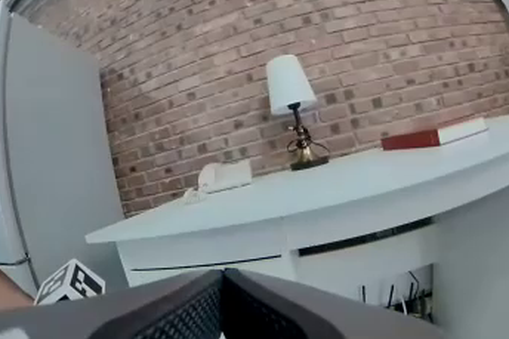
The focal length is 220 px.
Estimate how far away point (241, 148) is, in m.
0.900
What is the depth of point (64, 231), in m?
0.642
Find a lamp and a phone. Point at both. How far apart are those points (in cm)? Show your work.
Lamp: pixel (290, 95), depth ≈ 67.1 cm
Phone: pixel (224, 178), depth ≈ 69.1 cm
Gap in the image plane ≈ 33.5 cm
Depth gap = 69.1 − 67.1 = 2.0 cm
Total distance = √(gap in the image plane² + depth gap²) = √(33.5² + 2.0²) = 33.6 cm
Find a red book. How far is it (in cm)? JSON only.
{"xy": [432, 136], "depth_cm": 36.9}
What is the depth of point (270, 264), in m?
0.339
